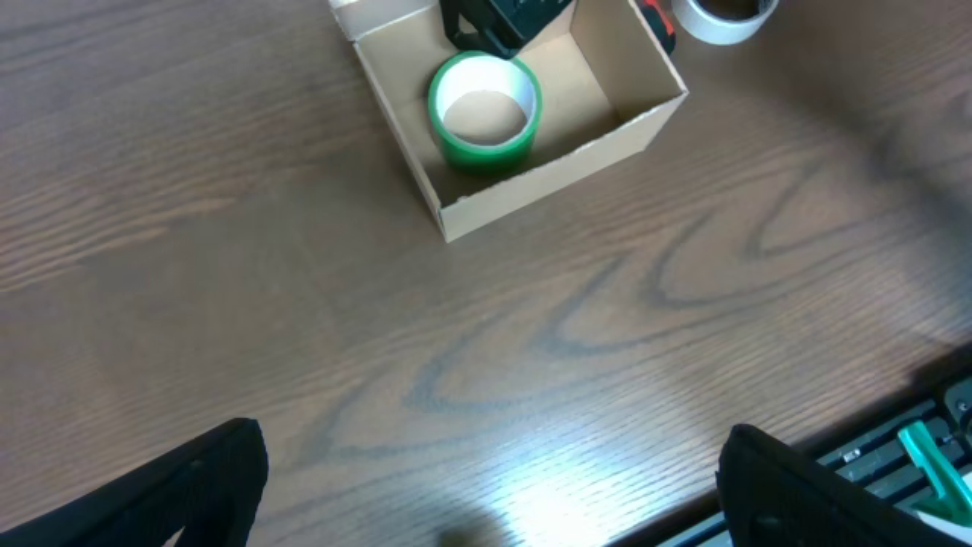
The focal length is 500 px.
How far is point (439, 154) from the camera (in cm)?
42.8
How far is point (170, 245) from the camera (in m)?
0.412
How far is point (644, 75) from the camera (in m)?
0.368
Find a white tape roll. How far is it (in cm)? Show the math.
Location: (720, 31)
Edge pixels: (679, 22), (763, 22)
Size in the image = 763 - 679 = 84 px
Actual size ≈ 7.0 cm
Depth = focal length · actual size / size in the image = 500 · 7.0 / 84 = 41.7 cm
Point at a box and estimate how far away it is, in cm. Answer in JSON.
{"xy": [612, 88], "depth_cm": 42.1}
